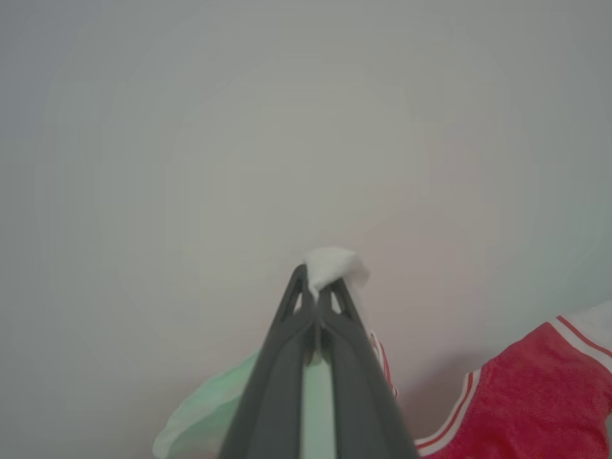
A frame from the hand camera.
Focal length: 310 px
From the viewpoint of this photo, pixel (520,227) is 26 centimeters away.
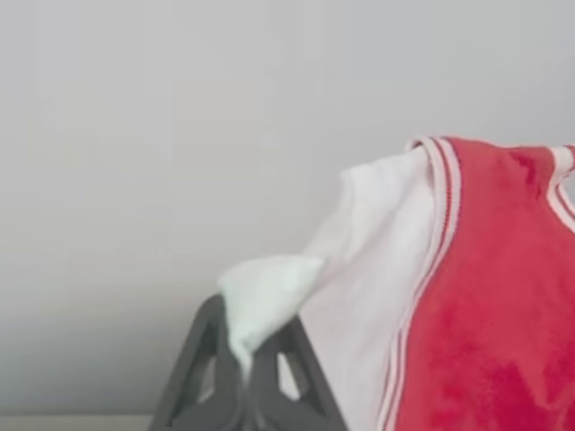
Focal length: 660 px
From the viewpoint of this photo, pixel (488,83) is 50 centimeters away.
